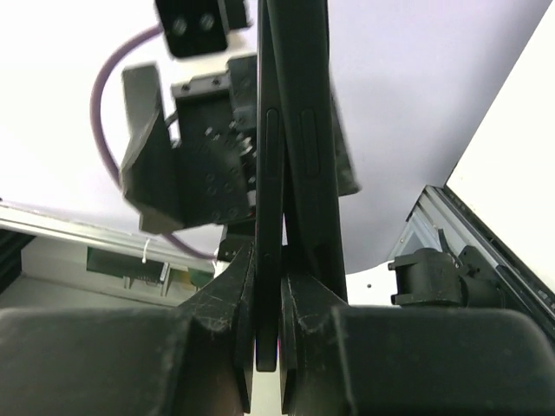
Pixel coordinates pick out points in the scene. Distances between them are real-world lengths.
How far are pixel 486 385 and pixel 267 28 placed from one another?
83mm

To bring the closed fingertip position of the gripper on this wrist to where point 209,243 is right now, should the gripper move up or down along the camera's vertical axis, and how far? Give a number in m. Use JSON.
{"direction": "down", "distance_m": 0.060}

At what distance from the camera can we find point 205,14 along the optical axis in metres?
0.223

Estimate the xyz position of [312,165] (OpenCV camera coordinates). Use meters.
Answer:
(0.010, -0.011, 0.092)

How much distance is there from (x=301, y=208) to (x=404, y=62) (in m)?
0.586

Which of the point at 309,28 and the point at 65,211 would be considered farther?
the point at 65,211

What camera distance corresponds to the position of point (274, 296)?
10.5cm

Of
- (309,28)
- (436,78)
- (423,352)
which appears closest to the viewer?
(423,352)

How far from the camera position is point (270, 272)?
0.104 m

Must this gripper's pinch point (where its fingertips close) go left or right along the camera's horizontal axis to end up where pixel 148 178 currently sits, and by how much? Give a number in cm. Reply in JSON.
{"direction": "left", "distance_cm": 5.1}

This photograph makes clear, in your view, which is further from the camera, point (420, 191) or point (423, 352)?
point (420, 191)

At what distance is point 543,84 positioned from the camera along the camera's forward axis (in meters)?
0.474

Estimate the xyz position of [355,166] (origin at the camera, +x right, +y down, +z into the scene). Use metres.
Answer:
(0.160, -0.080, 0.681)

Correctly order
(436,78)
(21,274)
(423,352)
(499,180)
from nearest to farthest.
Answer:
(423,352) < (499,180) < (436,78) < (21,274)

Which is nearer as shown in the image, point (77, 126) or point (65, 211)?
point (77, 126)

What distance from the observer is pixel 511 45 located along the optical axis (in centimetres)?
56.8

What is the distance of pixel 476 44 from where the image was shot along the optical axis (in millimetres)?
569

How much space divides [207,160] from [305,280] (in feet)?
0.411

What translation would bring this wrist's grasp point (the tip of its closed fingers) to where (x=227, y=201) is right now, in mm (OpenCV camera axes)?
(-25, -22, 50)

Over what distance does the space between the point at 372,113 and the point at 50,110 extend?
0.586 metres

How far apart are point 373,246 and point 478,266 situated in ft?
0.933

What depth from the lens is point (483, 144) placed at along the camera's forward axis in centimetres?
56.4

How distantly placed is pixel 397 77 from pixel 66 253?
3305 mm

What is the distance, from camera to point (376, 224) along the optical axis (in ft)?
2.455

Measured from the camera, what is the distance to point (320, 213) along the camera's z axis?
0.099 meters

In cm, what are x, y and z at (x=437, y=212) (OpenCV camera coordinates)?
(30.7, 1.1, 64.5)

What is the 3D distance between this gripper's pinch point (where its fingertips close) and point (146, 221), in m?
0.060
